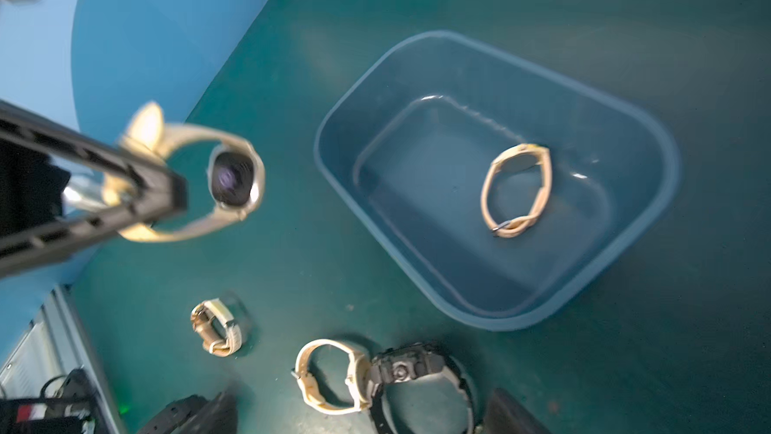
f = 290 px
**Does `assert z(the tan watch at (520, 192)) >= z(the beige watch at (231, 181))` pass, with z the distance along the camera's optical axis? Answer in JSON.**
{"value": "yes"}

**If a zoomed-in crop is centered on the beige watch at (231, 181) and I want it on the black watch at (411, 374) instead, which way do I slide the crop, left or right? Answer in JSON.**
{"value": "right"}

**If a bug swapped left and right in a detector, which object would it wrongly call the right one, the black watch at (411, 374) or the beige watch at (231, 181)? Answer in JSON.**
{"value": "the beige watch"}

**If your eyes travel down the frame, which of the beige watch at (231, 181) or the black watch at (411, 374) is the final one they meet? Answer in JSON.**
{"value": "the black watch"}

